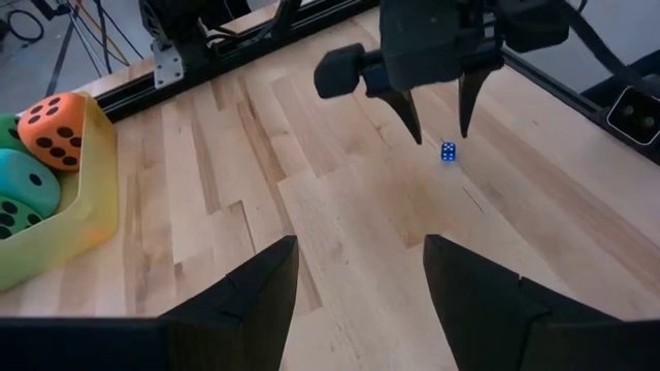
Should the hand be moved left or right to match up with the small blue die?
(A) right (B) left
(A)

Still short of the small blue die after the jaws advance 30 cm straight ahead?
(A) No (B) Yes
(A)

